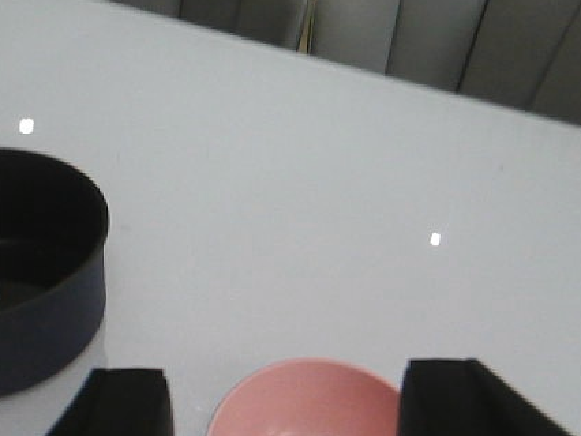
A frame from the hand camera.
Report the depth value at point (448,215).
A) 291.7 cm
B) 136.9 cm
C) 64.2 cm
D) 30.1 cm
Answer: C)
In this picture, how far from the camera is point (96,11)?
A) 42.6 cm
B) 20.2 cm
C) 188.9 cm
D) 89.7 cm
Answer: D)
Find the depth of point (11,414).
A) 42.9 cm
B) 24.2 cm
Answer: A)
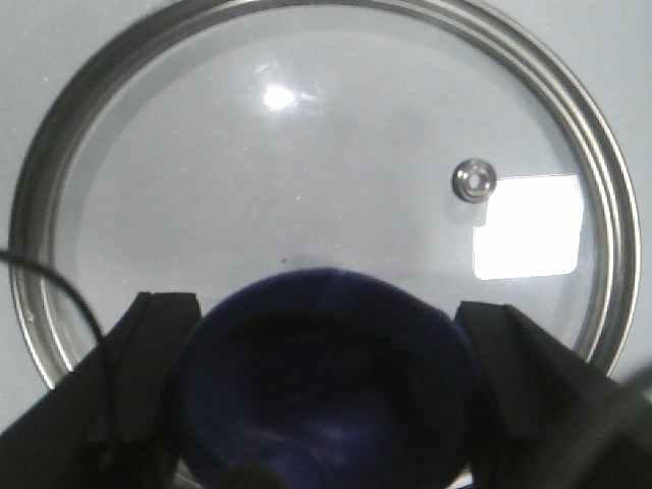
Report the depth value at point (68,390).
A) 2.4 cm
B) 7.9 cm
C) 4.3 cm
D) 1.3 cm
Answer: B)
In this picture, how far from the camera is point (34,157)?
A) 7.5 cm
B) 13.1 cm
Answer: B)
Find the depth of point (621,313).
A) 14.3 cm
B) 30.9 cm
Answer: A)
